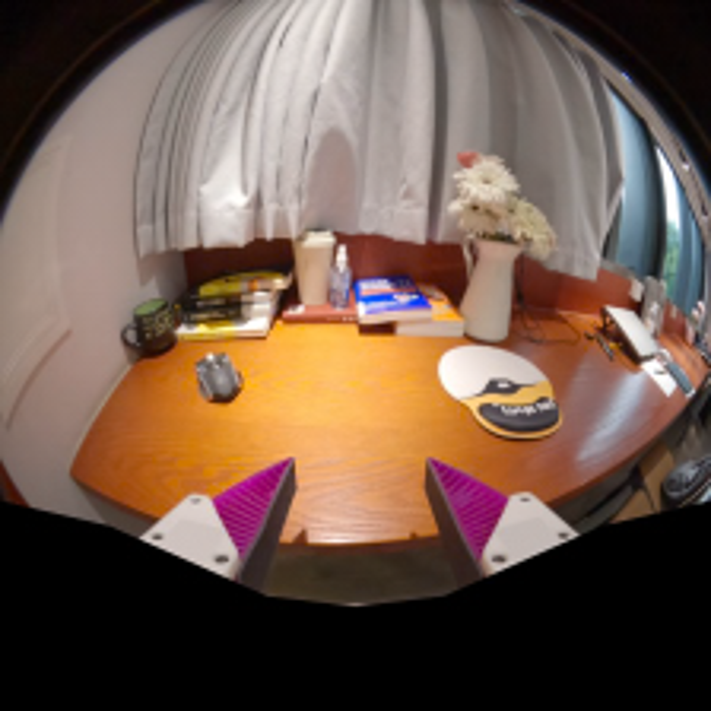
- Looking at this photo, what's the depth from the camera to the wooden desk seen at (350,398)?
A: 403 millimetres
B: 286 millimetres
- A
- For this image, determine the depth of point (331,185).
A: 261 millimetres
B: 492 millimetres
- B
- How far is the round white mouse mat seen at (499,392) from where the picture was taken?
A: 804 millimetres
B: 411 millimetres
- B
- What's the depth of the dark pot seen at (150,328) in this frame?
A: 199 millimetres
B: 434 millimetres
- B
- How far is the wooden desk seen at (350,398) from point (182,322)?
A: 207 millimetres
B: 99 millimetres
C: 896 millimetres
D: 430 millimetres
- D
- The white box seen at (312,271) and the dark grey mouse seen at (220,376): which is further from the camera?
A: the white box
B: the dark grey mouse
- A
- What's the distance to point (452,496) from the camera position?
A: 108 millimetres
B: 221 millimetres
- A
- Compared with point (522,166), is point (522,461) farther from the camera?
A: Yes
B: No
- B
